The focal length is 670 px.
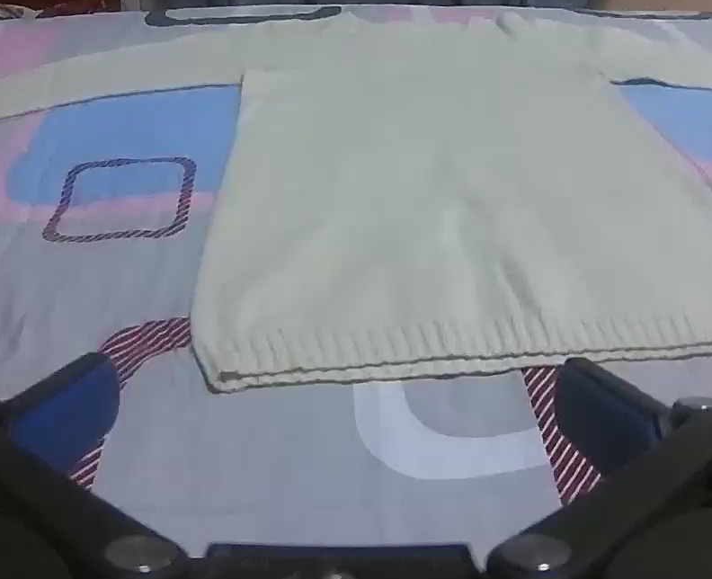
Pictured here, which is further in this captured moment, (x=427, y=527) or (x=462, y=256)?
(x=462, y=256)

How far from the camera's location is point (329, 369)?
0.336 m

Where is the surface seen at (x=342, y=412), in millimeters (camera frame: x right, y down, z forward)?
(-6, 59, 317)

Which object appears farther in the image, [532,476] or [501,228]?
[501,228]

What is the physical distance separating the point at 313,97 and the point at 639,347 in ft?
1.218

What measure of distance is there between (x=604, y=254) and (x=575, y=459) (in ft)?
0.541

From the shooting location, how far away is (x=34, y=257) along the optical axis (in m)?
0.403

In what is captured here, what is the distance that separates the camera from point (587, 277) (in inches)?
15.50

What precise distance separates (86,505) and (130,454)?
24.1 cm

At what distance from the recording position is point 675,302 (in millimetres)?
370

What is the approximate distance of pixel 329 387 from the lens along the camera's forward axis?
1.081 ft

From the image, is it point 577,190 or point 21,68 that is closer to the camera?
point 577,190

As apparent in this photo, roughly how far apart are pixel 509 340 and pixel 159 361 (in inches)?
7.25

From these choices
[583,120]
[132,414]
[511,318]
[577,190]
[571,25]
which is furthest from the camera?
[571,25]

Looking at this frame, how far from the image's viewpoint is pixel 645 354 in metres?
0.341

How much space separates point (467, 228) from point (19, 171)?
35.1 centimetres

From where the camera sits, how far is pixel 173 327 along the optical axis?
0.359 meters

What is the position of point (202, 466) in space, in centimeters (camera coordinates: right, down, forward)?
(-6.8, 8.1, 29.0)

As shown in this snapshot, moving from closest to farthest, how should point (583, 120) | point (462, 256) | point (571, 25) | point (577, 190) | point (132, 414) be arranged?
point (132, 414), point (462, 256), point (577, 190), point (583, 120), point (571, 25)

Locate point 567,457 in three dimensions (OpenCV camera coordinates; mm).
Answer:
(97, 79, 294)

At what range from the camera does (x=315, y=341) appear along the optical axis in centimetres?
35.0

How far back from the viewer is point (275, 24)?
73.9 cm

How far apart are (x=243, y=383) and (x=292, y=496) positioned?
6.9 cm
